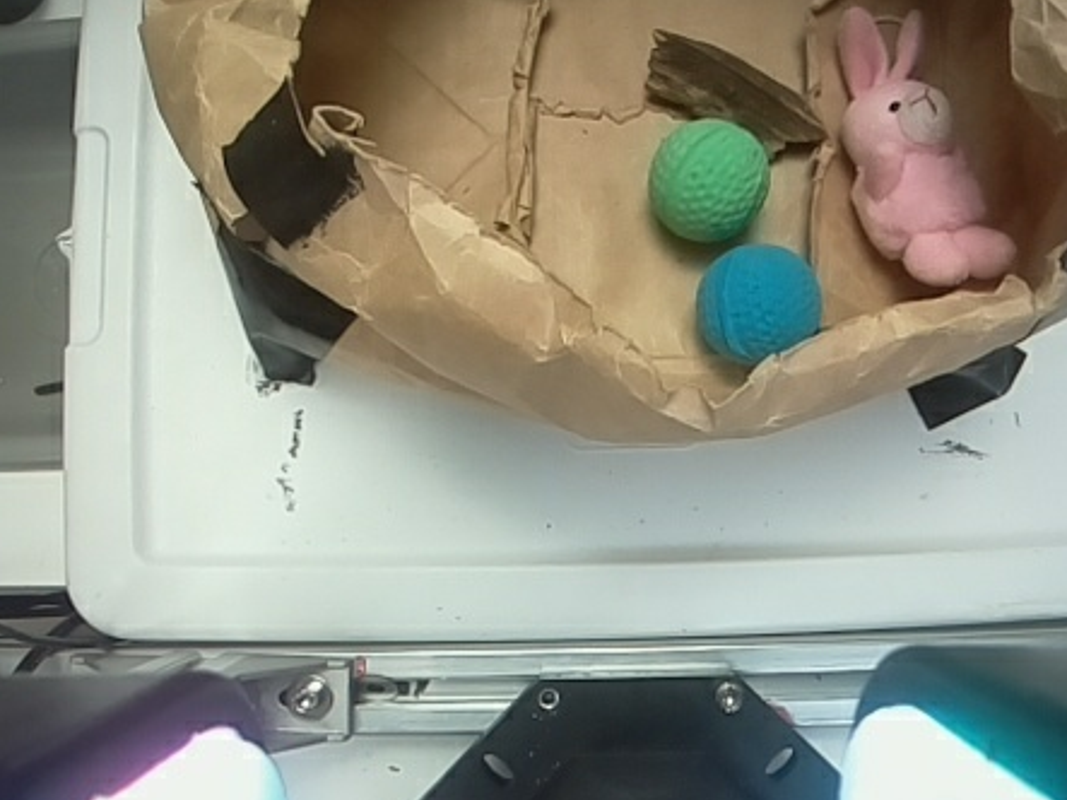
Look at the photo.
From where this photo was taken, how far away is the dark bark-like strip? 0.274m
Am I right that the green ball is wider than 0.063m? No
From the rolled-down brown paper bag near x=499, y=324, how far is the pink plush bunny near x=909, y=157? 0.172m
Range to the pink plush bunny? 0.256m
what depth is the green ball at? 0.253m
